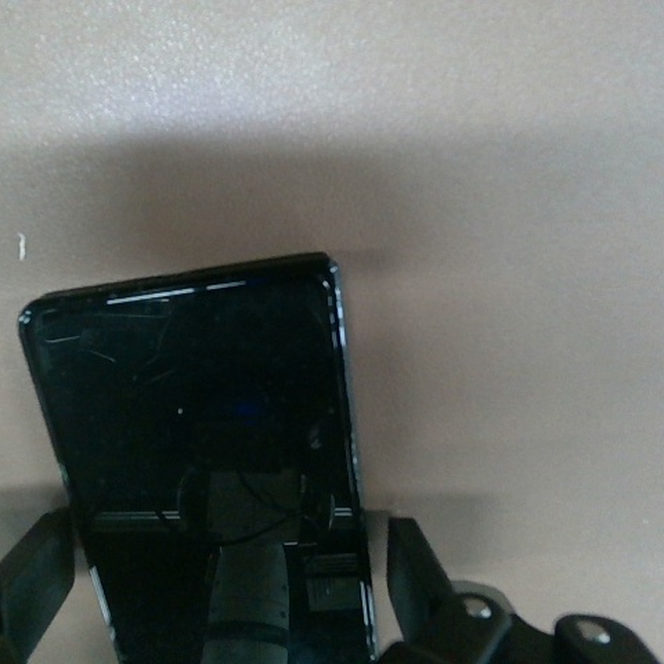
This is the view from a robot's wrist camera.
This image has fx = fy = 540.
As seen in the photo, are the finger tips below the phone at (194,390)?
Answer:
Yes.
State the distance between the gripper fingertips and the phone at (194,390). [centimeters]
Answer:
6.5 centimeters.
